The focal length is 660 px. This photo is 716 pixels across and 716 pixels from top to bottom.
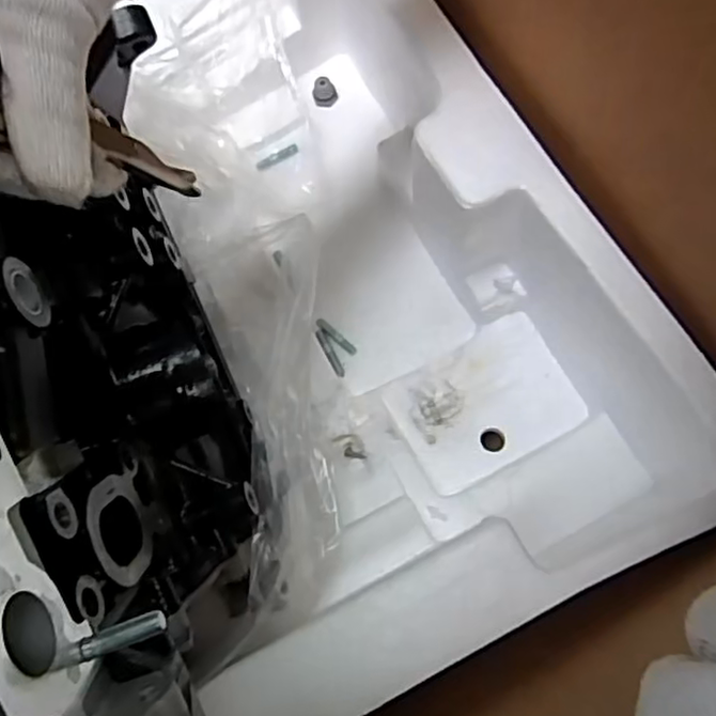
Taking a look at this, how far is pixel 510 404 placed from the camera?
21.86 inches

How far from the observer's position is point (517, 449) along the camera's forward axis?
1.788ft

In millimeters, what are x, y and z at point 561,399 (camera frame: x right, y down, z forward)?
(168, 34, 549)

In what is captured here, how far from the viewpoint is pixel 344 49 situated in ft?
2.219

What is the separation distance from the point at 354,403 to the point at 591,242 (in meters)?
0.237

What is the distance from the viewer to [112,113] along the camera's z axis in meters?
0.433

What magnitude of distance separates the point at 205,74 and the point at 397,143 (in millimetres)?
197

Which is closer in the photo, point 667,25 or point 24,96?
point 24,96

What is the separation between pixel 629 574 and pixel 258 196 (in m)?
0.434

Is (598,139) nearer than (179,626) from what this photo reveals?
No

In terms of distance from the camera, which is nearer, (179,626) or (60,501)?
(60,501)

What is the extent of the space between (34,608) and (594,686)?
0.799 feet

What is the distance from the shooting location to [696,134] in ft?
1.032

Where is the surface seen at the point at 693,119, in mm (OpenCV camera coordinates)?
(157, -112, 311)

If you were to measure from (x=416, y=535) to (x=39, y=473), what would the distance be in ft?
0.996

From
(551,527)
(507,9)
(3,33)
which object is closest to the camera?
(3,33)

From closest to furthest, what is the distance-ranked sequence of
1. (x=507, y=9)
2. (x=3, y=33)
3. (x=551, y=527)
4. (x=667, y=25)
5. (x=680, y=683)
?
(x=680, y=683) → (x=3, y=33) → (x=667, y=25) → (x=507, y=9) → (x=551, y=527)

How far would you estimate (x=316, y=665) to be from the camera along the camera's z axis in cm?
36.6

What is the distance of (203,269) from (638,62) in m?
0.367

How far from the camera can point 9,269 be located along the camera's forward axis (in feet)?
0.902

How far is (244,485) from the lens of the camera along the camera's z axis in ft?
1.230

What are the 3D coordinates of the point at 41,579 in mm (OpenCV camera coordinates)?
(-104, 73, 217)

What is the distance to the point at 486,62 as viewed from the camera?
45.6 centimetres
